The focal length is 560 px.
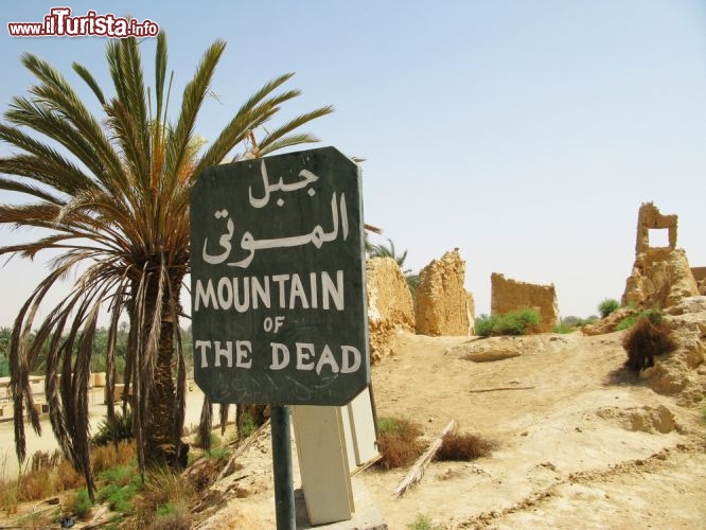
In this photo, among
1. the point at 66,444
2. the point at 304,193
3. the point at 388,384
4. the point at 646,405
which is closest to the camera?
the point at 304,193

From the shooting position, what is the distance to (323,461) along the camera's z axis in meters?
4.32

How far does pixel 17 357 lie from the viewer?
22.4 feet

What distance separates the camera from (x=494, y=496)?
20.2ft

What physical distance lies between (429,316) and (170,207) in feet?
34.6

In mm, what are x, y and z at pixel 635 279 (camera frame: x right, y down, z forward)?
(9727, 493, 19203)

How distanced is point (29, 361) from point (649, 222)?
72.6 ft

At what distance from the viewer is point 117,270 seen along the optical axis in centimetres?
758

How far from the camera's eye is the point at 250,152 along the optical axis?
8.09m

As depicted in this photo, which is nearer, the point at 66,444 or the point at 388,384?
the point at 66,444

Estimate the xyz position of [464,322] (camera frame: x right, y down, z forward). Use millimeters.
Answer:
(3838, 1983, 19141)

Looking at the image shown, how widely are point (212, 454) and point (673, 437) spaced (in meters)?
7.25

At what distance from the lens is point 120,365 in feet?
97.6

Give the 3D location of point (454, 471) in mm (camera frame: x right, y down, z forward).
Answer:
(1275, 2596, 7023)

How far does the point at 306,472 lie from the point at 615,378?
7866mm

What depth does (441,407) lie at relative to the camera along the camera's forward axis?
10.4 meters

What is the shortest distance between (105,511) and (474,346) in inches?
327

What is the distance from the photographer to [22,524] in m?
7.93

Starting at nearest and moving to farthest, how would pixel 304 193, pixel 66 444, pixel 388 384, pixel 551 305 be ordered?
pixel 304 193 < pixel 66 444 < pixel 388 384 < pixel 551 305

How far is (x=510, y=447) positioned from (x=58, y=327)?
247 inches

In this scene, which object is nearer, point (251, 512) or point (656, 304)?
point (251, 512)

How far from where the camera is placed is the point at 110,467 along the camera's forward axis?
10156 millimetres

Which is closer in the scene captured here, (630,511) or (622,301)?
(630,511)
